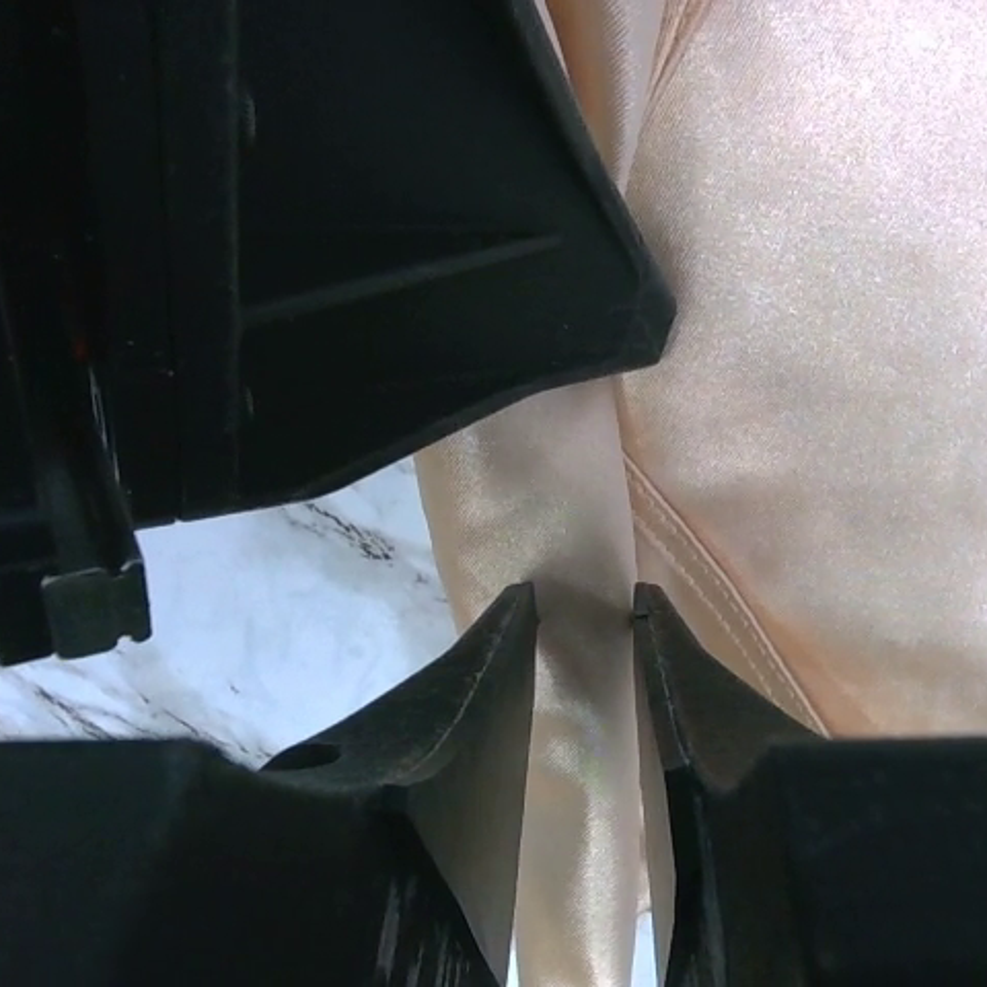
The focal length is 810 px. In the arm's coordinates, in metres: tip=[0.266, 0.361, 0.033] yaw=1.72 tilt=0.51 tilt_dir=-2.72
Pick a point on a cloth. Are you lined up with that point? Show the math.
Cloth: at (936, 463)
Going straight down, the gripper lands at: (596, 571)
Gap right in the picture ≈ 0.062 m
Gap up in the picture ≈ 0.024 m
Picture right, in the arm's axes = (cos(yaw), sin(yaw)) = (cos(1.72), sin(1.72)) = (-0.149, 0.989)
Picture up, in the arm's axes = (-sin(yaw), cos(yaw)) = (-0.989, -0.149)
Move = gap right · picture right + gap up · picture up = 0.062 · (-0.149, 0.989) + 0.024 · (-0.989, -0.149) = (-0.033, 0.058) m
Goal = tip + move = (0.266, 0.361) + (-0.033, 0.058) = (0.233, 0.419) m
Length of the move = √((-0.033)² + 0.058²) = 0.067 m
Lined up (within 0.02 m)? 0.067 ≥ 0.02, so no
